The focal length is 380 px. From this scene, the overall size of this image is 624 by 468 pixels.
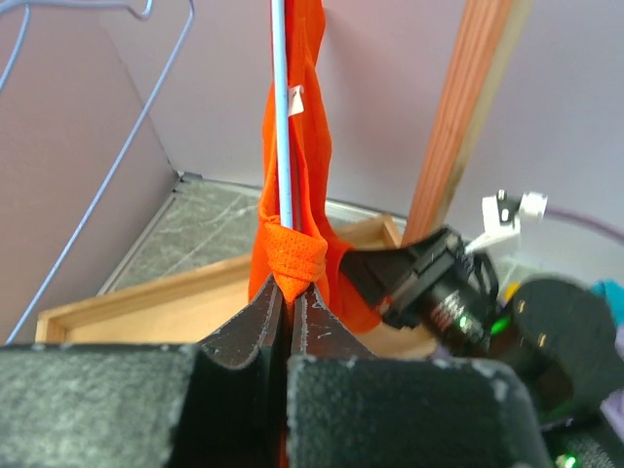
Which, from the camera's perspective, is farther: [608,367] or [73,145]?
[73,145]

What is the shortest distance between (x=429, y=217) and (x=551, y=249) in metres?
0.318

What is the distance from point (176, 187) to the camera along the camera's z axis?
797 mm

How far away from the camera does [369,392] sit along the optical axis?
3.2 centimetres

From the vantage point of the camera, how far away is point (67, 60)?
0.524m

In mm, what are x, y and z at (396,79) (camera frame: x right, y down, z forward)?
(113, -208, 503)

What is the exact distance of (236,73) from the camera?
0.574 meters

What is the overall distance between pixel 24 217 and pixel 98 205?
0.415ft

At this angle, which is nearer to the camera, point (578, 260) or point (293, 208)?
point (293, 208)

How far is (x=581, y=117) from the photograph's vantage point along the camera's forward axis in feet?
1.442

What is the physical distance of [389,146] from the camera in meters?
0.597

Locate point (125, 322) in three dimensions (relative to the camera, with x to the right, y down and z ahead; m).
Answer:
(-0.295, 0.136, 0.603)

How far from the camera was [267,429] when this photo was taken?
0.066 meters

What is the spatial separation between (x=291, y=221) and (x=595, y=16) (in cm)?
42.1

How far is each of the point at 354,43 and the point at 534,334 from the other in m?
0.408

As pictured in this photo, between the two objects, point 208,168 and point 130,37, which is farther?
point 208,168

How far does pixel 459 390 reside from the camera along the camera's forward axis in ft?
0.104
